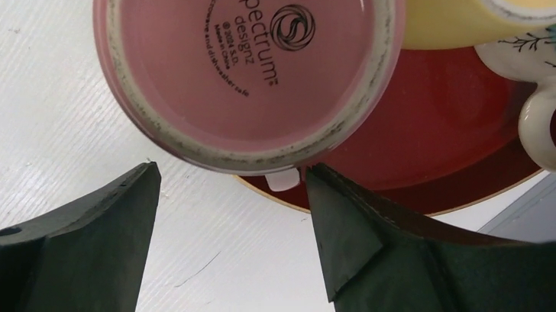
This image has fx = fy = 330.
To grab the handle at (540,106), should the operator jog the gripper to the left or right, as seen in the camera image?
[A] right [B] left
A
By the rule that equal-sized things look smaller with distance, which of two equal-sized objects at these positions would seem smallest, the pink mug or the handle?
[A] the pink mug [B] the handle
B
In standard image coordinates, where y grows downward, which of the pink mug or the handle has the smaller y value?
[A] the handle [B] the pink mug
B
Sorting items by how far they are from the camera, closest first, does the handle come after the pink mug?
[A] no [B] yes
B
Is pulling the handle to the right in the photo a way to move it away from the pink mug?
[A] no [B] yes
B
